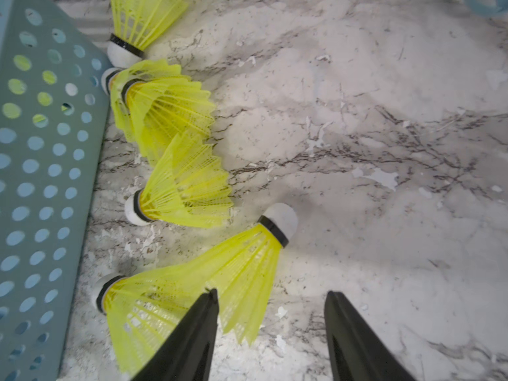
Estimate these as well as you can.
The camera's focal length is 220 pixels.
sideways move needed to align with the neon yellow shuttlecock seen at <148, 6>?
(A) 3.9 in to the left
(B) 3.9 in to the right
(A) 3.9 in to the left
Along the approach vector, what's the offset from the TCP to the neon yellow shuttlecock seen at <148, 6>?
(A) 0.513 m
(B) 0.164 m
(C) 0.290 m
(B) 0.164 m
